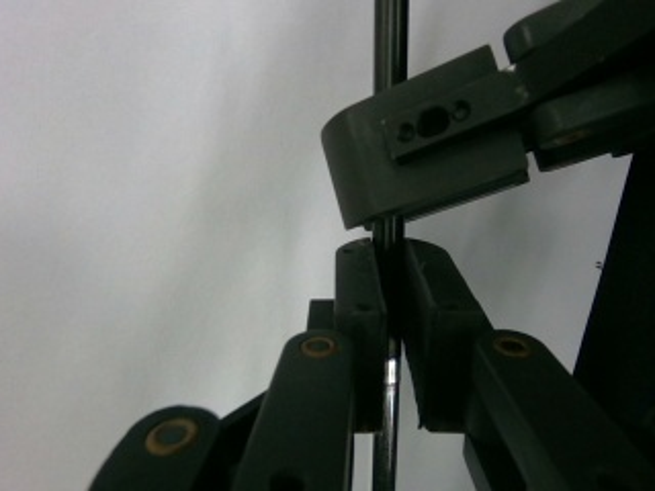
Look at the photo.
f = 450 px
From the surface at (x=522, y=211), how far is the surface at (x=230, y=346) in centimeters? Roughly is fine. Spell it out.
Twelve centimetres.
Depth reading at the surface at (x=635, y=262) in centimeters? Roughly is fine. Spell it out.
Seventeen centimetres.
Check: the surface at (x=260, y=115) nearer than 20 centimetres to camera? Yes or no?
Yes.
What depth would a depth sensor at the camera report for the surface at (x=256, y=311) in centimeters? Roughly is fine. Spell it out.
Sixteen centimetres.
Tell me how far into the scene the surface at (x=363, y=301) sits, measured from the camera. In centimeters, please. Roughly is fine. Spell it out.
Eight centimetres.
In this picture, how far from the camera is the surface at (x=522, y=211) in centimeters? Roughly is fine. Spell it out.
Seventeen centimetres.
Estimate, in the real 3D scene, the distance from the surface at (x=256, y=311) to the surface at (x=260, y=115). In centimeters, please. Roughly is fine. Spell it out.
Seven centimetres.
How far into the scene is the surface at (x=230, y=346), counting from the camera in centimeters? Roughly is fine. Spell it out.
Sixteen centimetres.
